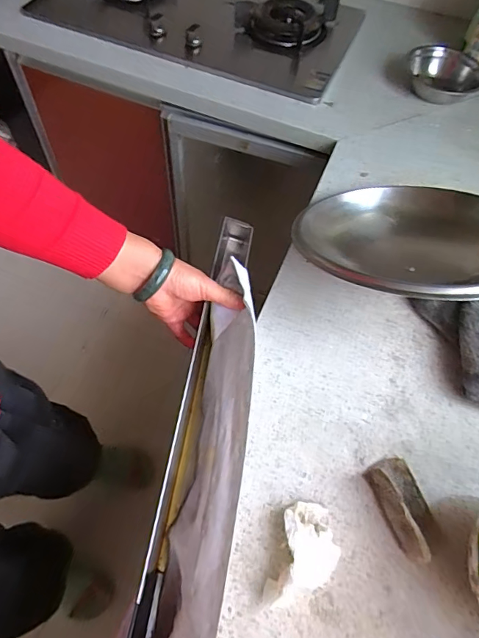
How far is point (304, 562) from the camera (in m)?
0.407
